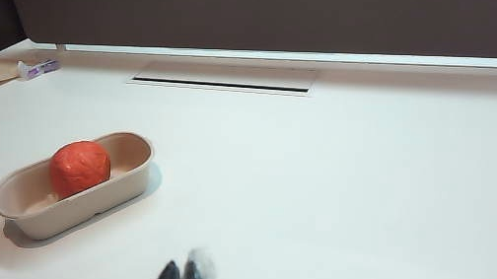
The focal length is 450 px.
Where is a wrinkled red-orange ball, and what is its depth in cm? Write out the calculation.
Position in the image: (81, 165)
Endpoints: (68, 144), (87, 187)
Apparent span = √((87 - 68)² + (187 - 144)²) = 47 px
True span ≈ 6.0 cm
Distance = focal length · true span / apparent span = 450 · 6.0 / 47 = 57.4 cm
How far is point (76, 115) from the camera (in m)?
0.811
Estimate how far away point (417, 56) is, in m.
0.844
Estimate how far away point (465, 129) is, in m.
0.616
